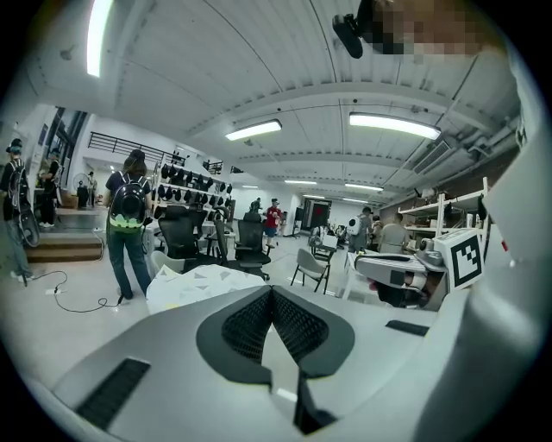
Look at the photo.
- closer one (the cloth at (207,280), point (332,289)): the cloth at (207,280)
